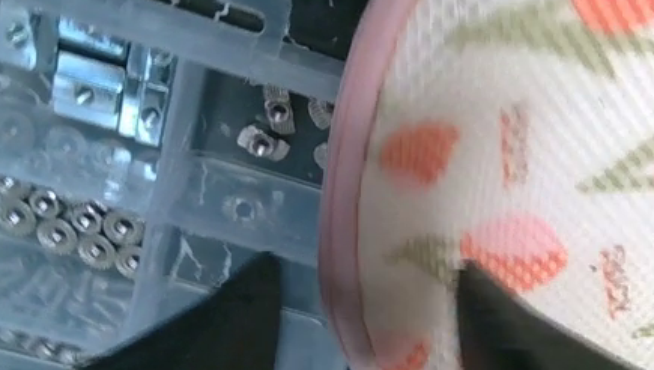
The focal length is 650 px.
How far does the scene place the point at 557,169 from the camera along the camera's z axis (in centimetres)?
15.0

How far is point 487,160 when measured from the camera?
0.478ft

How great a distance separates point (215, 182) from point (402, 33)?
0.333ft

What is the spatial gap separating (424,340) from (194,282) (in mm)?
100

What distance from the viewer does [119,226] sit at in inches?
8.64

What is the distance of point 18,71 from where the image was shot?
0.660 ft

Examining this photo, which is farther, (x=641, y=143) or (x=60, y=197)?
(x=60, y=197)

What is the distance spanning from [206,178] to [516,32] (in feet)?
0.375

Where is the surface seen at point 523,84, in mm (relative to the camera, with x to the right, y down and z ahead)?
(42, -21, 137)

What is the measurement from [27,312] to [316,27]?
0.429ft

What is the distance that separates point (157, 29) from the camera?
0.531 feet

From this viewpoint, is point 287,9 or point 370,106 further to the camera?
point 287,9

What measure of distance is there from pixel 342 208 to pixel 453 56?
3.9cm

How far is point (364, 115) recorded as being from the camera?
0.434ft

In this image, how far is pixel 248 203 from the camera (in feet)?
0.707

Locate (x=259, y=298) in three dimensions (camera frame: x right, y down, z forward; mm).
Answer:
(-12, 21, 122)

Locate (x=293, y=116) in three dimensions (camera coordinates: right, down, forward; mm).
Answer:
(-10, -21, 199)

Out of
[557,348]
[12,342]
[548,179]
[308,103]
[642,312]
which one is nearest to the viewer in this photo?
[557,348]

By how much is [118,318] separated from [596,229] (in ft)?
0.516

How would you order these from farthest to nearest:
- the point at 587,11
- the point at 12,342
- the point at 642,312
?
1. the point at 12,342
2. the point at 642,312
3. the point at 587,11

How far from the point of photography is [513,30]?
0.131 meters

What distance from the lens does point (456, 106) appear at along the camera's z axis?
0.137m

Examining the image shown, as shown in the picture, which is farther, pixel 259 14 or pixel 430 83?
pixel 259 14
